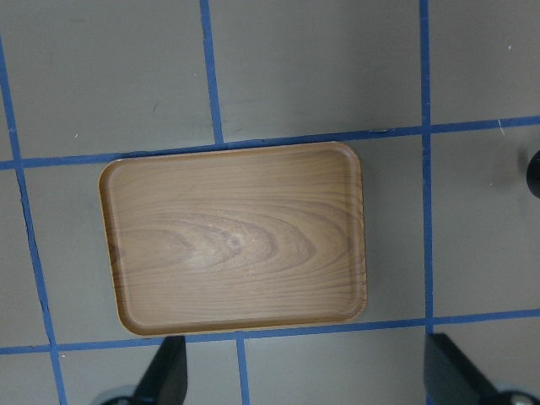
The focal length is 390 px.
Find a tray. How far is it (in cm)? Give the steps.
Position in the image: (245, 238)
Endpoints: (109, 250), (363, 230)
Span in pixels = sqrt((363 - 109)**2 + (250 - 230)**2) = 255 px
Real span ~ 30.9 cm
Distance = focal length * real span / span in pixels = 390 * 30.9 / 255 = 47.3 cm
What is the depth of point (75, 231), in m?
0.48
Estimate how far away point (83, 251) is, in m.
0.48
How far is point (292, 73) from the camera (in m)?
0.44
